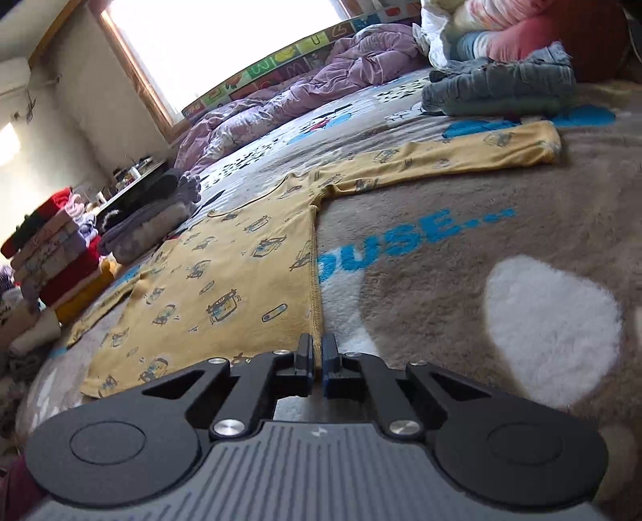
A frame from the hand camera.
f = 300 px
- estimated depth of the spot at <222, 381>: 7.9 cm
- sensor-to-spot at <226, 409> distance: 6.2 cm
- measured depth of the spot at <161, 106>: 168.5 cm
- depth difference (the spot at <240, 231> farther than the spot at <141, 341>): 9.0 cm
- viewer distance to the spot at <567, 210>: 13.2 cm
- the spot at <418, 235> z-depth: 18.8 cm
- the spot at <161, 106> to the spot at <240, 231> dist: 202.4 cm
